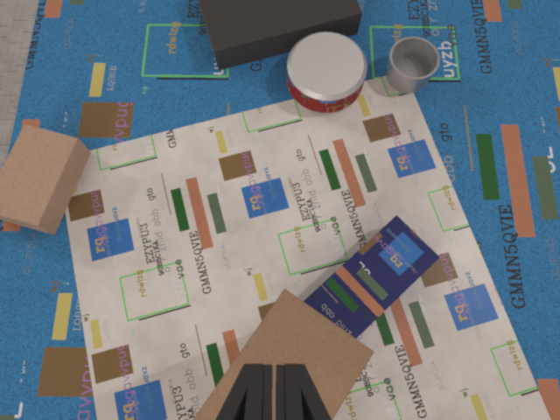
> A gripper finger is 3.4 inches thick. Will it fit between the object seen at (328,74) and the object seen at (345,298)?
Yes
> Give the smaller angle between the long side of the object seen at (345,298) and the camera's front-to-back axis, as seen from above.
48 deg
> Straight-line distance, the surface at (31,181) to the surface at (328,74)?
12.4 inches
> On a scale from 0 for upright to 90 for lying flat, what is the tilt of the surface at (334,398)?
90 deg
